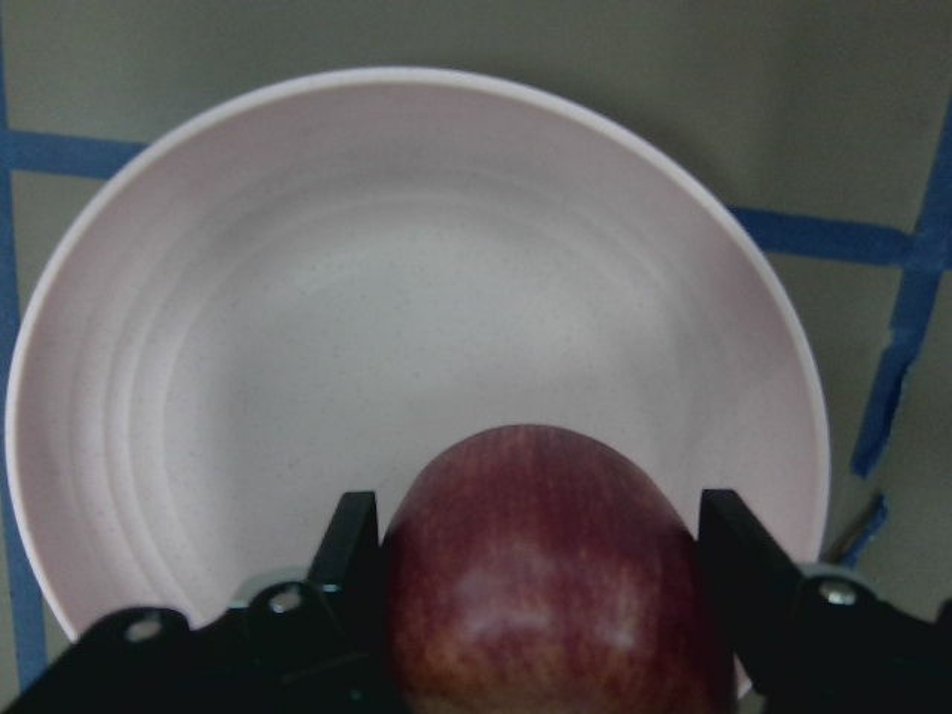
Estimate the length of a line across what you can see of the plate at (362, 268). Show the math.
Actual size ≈ 17.6 cm
Edges: (10, 376), (782, 292)
Apparent size = sqrt((782 - 10)^2 + (376 - 292)^2) = 777 px
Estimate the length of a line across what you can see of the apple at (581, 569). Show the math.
Actual size ≈ 5.4 cm
Edges: (387, 569), (698, 569)
Apparent size = 698 - 387 = 311 px
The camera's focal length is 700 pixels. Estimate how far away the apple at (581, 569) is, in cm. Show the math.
Depth = focal length * actual size / apparent size = 700 * 5.4 / 311 = 12.2 cm
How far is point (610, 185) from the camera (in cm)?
15.3
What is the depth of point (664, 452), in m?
0.186
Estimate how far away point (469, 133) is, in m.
0.154
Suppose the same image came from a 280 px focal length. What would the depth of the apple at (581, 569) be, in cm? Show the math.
Depth = focal length * actual size / apparent size = 280 * 5.4 / 311 = 4.9 cm
